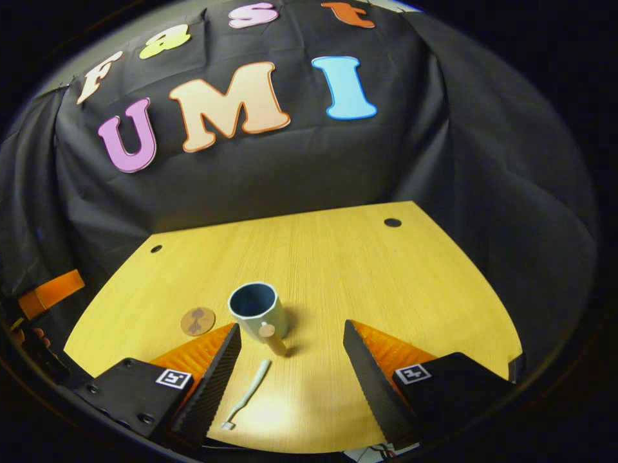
quick check: the spot at pixel (389,265) or the coaster near (197,321) closer to cam? Format: JSON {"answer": "coaster near (197,321)"}
depth from camera for the spot at pixel (274,151)
[inches] Format: JSON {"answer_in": 24.8}
Would you say the spot at pixel (147,244) sits under 50 inches away from the camera? Format: JSON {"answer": true}
What is the depth value of the desk near (393,283) in inches? Format: JSON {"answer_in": 14.9}
distance the spot at pixel (362,226) and the desk near (393,283)
[inches] Format: JSON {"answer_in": 9.9}
The spot at pixel (114,218) — depth in inches? Format: JSON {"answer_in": 24.0}
Estimate how far from the lens the spot at pixel (222,256) is. [inches] Format: JSON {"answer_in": 21.9}
